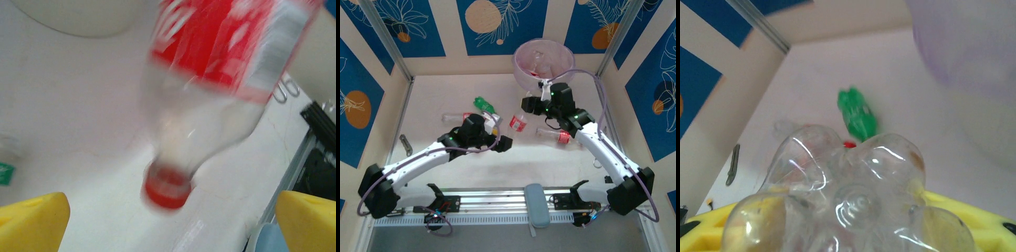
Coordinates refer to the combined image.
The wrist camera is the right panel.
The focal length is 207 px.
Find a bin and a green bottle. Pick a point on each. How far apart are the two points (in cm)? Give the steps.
Bin: pixel (974, 63), depth ≈ 11.8 cm
Green bottle: pixel (857, 116), depth ≈ 39.7 cm
Offset across the image ≈ 5.6 cm
Depth offset = 39.7 − 11.8 = 27.9 cm
Straight-line distance = √(offset across the image² + depth offset²) = √(5.6² + 27.9²) = 28.5 cm
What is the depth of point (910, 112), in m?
0.410
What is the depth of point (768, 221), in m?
0.070
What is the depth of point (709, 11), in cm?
62.4
